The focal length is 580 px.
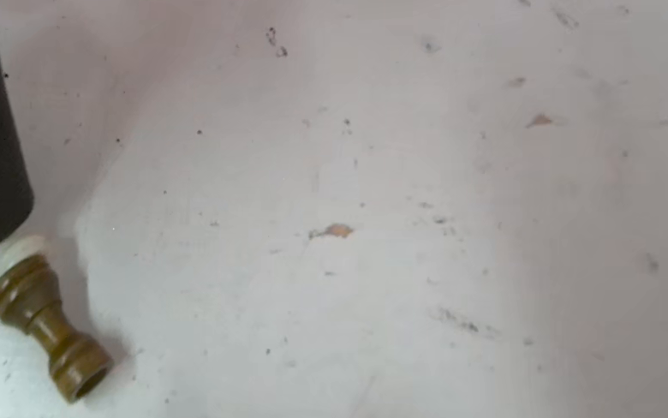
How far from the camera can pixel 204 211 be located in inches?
5.99

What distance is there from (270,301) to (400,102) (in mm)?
66

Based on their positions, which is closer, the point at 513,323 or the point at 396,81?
the point at 513,323

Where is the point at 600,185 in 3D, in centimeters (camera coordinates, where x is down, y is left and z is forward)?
(-0.6, -6.3, 16.9)

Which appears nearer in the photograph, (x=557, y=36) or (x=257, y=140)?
(x=257, y=140)

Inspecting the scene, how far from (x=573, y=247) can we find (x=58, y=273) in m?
0.128

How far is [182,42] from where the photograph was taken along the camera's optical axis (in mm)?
175

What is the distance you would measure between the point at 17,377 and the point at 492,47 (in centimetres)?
15.6

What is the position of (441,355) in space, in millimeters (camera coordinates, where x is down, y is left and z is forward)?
(31, -22, 145)

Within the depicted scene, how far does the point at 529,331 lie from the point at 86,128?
0.406ft

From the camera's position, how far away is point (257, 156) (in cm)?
16.1

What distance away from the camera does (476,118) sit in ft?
0.570

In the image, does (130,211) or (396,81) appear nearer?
(130,211)

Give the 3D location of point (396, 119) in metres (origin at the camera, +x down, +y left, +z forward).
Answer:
(-0.024, -0.015, 0.171)

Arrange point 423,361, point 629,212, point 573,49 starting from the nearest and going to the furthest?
point 423,361 → point 629,212 → point 573,49

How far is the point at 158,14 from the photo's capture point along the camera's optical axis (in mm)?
179

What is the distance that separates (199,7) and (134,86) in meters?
0.035

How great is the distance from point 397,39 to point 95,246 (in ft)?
0.348

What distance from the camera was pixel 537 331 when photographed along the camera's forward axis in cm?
15.1

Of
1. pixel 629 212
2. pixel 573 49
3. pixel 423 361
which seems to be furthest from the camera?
pixel 573 49

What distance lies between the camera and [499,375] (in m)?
0.145

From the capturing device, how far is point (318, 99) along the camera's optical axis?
0.560 ft

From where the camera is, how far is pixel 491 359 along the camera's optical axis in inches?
5.76
